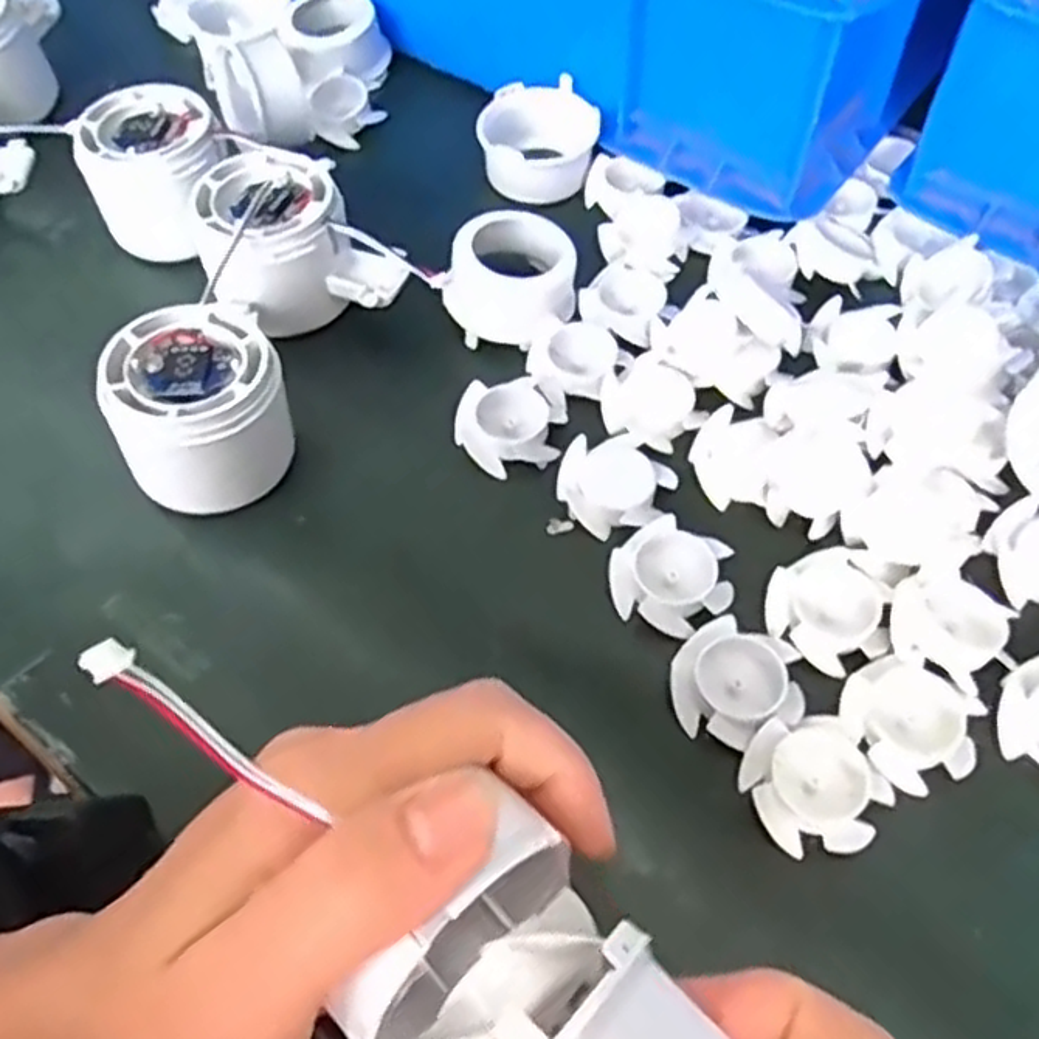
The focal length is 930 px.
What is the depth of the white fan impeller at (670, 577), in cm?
31.4
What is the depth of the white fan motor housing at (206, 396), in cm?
33.2
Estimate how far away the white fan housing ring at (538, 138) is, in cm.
42.9
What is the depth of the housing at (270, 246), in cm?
37.6
